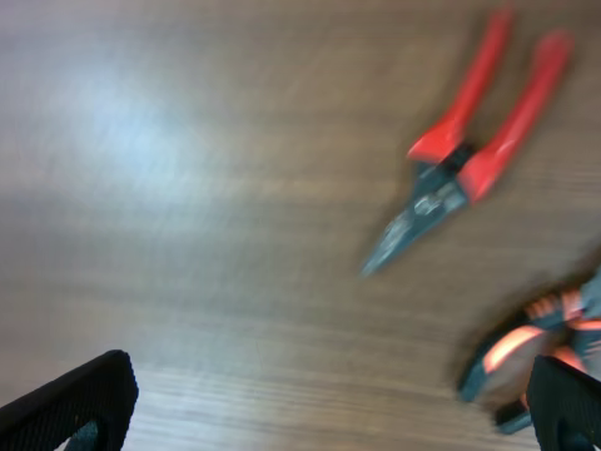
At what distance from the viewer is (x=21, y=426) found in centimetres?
6.5

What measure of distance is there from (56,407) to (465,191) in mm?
216

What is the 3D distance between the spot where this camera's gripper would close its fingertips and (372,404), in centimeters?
19.4

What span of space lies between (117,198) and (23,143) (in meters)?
0.089

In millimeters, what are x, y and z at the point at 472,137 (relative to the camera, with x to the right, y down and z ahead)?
(104, -53, 238)

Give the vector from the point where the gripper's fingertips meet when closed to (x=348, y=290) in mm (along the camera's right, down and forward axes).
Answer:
(25, 7, 169)

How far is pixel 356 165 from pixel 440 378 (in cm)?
14.6

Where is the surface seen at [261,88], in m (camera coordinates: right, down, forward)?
(-0.025, -0.090, 0.270)

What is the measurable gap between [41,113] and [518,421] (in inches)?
15.16

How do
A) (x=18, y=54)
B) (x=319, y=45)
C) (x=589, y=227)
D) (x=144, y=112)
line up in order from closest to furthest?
(x=589, y=227), (x=319, y=45), (x=144, y=112), (x=18, y=54)

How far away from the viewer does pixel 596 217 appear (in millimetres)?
223

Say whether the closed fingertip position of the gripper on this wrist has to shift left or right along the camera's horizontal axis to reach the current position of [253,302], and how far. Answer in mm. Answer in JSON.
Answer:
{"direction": "left", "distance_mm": 38}

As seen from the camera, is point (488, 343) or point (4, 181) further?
point (4, 181)

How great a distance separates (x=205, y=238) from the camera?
28.7 centimetres

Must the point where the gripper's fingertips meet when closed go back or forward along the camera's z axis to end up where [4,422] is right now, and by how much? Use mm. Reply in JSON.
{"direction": "back", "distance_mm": 30}

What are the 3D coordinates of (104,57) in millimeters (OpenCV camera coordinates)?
(-139, -120, 297)

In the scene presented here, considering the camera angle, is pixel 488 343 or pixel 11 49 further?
pixel 11 49

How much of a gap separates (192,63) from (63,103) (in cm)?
10.6

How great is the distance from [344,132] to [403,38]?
0.067 meters

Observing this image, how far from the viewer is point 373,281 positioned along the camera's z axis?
0.259m

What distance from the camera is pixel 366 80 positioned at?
0.252 meters

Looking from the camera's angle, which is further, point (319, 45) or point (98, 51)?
point (98, 51)

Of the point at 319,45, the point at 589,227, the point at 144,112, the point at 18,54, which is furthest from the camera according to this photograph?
the point at 18,54

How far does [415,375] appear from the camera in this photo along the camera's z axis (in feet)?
0.842

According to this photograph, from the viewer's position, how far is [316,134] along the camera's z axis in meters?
0.262

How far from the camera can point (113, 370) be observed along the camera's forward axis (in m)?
0.089

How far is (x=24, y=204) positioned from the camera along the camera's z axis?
32.3 centimetres
